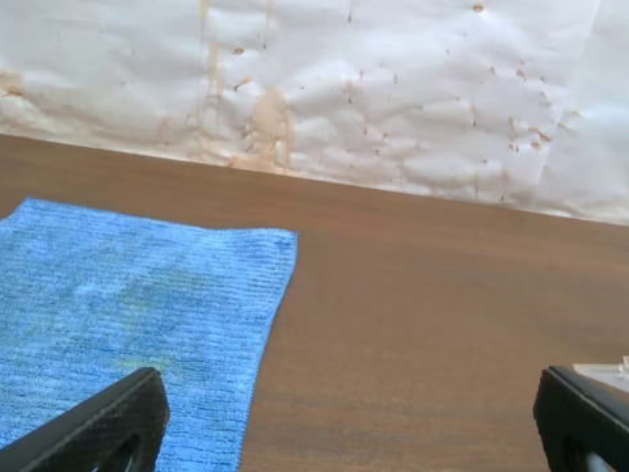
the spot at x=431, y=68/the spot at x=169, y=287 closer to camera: the spot at x=169, y=287
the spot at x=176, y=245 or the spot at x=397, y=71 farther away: the spot at x=397, y=71
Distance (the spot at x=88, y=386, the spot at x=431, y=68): 19.4 inches
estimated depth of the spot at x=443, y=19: 19.9 inches
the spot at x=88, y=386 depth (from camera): 11.0 inches
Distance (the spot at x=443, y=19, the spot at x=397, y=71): 3.1 inches
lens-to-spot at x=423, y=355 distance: 13.1 inches
